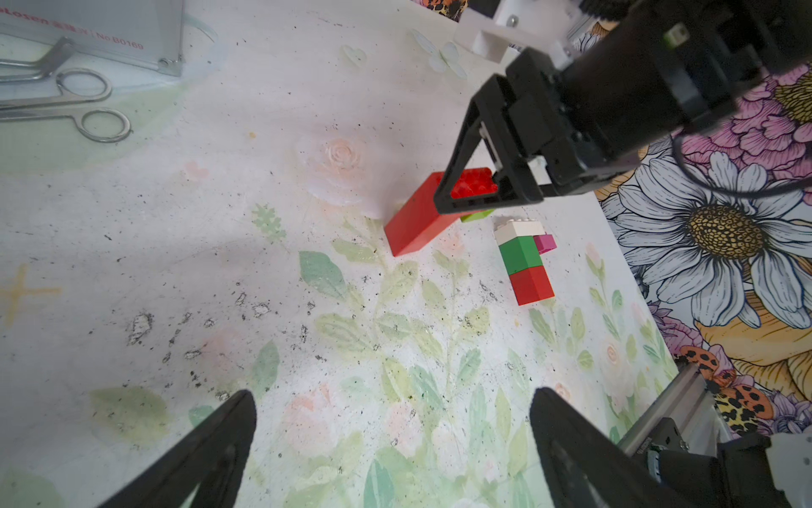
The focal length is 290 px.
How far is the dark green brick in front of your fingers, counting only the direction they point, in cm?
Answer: 25.6 cm.
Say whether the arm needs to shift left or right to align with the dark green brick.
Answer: Right.
